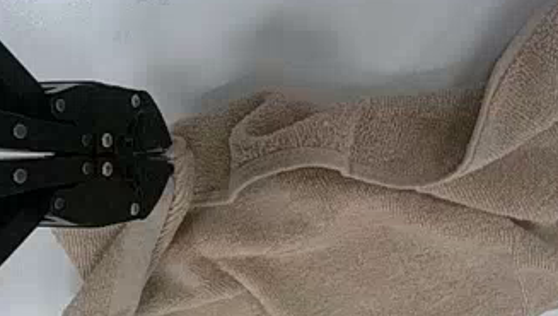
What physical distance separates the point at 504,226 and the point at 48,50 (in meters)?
0.294

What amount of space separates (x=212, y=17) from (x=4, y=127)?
117mm

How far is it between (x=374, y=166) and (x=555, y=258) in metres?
0.160

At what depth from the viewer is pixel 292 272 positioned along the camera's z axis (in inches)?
10.79

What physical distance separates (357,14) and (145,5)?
0.114m

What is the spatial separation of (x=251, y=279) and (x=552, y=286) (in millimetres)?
227

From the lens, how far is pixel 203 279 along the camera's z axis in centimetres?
26.7

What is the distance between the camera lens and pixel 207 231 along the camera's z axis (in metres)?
0.242

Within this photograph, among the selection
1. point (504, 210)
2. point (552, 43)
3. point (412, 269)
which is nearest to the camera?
point (552, 43)

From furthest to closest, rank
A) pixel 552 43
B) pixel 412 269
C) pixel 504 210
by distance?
pixel 412 269 > pixel 504 210 > pixel 552 43

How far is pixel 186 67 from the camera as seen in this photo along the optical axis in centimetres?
21.1

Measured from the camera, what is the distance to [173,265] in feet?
0.843

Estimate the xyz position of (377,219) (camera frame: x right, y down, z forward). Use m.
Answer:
(0.068, 0.042, 0.251)

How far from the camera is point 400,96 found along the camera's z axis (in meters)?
0.213

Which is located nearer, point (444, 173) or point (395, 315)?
point (444, 173)

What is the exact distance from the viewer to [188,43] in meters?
0.206

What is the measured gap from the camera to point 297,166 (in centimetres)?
20.2

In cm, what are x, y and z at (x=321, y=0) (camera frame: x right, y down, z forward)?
(2.3, -8.5, 19.7)

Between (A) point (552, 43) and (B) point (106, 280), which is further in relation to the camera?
(B) point (106, 280)

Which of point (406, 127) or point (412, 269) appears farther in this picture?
point (412, 269)

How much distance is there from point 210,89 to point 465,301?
244 millimetres

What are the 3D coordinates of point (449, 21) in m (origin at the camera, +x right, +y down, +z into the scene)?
(0.096, -0.077, 0.202)

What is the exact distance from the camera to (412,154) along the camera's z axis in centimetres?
21.1
